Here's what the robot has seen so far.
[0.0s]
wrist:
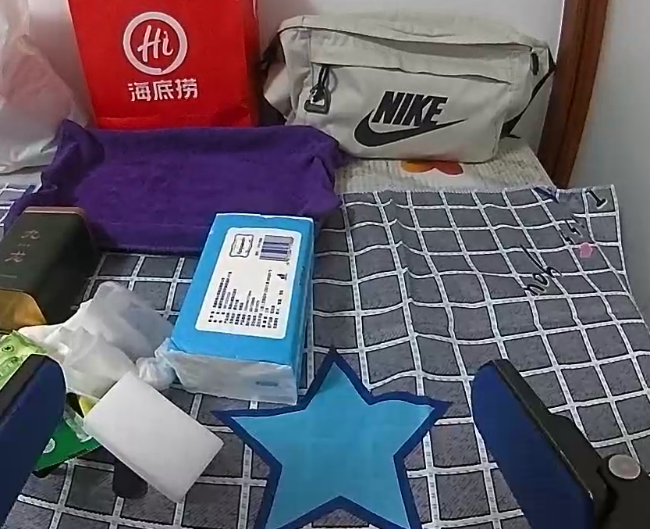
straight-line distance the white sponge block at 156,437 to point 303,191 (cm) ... 32.3
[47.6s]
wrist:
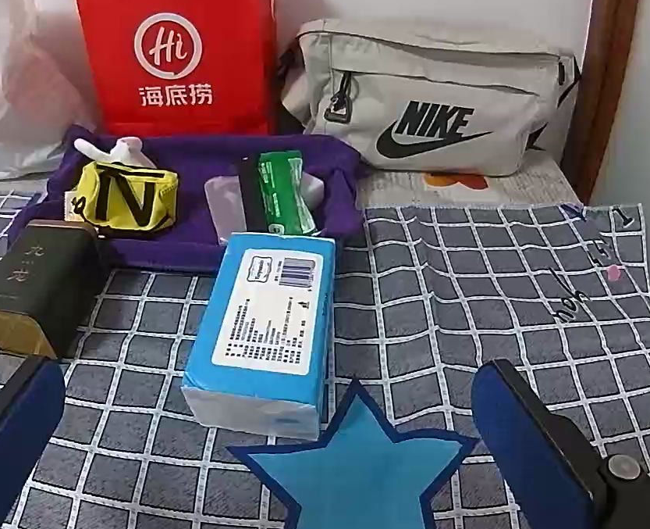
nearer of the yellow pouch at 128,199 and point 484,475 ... point 484,475
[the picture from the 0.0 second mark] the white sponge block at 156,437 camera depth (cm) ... 27.9
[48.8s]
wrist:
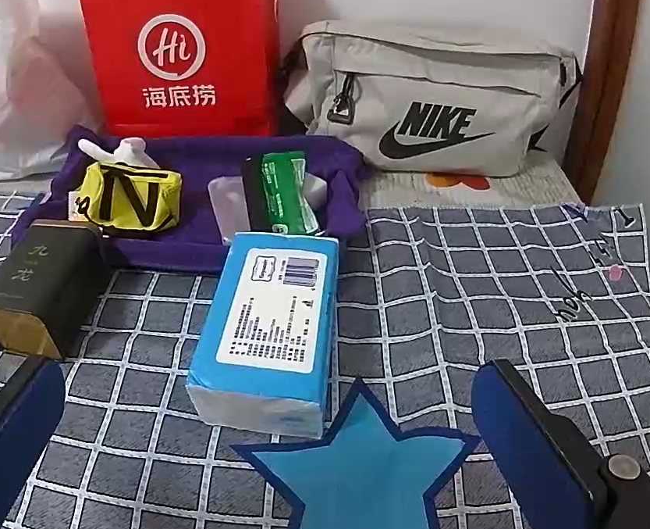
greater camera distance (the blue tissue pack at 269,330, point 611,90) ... point 611,90
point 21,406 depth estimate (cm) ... 8.2
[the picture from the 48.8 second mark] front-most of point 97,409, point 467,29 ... point 97,409
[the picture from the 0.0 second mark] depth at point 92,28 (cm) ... 50.4
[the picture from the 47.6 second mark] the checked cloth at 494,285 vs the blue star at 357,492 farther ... checked cloth
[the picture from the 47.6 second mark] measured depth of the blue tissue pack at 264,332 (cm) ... 32.6
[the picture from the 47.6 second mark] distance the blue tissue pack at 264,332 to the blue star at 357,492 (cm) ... 12.7
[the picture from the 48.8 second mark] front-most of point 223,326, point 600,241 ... point 223,326
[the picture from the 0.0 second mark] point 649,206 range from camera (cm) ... 53.2
